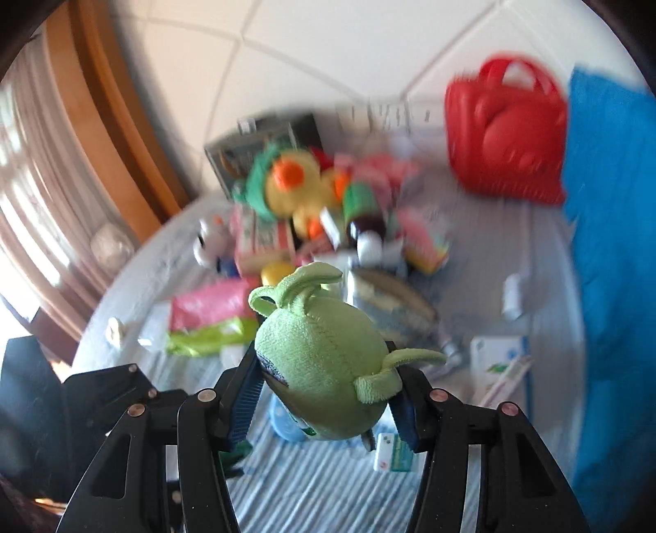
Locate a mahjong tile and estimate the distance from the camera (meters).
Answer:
[386, 451], 0.171 meters

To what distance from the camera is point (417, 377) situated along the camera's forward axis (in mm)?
87

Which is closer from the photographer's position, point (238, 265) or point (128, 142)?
point (238, 265)

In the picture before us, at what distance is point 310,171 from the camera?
0.356m

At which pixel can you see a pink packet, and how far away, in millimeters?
[209, 304], 358 millimeters

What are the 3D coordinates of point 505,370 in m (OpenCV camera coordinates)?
(0.171, 0.085, 0.180)

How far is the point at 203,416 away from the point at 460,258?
1.187 ft

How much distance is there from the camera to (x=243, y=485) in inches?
7.76

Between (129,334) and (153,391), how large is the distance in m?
0.350

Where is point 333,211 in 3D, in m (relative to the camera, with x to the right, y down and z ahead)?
(0.015, -0.098, 0.360)

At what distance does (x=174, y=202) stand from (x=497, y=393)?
99.2 centimetres

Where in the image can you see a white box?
[498, 357]

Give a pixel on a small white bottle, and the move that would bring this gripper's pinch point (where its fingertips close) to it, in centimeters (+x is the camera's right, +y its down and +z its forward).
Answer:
[513, 295], offset (23.0, -1.6, 11.5)

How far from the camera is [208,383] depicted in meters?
0.297

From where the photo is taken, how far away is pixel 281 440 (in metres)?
0.229

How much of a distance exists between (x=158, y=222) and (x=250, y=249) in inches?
28.79

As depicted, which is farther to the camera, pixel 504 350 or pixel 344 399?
pixel 504 350

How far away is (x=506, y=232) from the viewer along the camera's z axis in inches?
13.17

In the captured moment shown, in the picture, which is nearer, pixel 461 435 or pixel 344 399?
pixel 461 435

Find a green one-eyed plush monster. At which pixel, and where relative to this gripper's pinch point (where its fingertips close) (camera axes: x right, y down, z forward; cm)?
(324, 369), offset (-0.1, -0.5, -4.5)

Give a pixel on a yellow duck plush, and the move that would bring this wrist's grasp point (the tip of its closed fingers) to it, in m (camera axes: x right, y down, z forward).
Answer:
(291,185), offset (-0.046, -0.171, 0.214)

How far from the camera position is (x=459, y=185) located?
17.65 inches

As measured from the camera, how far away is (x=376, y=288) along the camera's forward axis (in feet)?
0.827
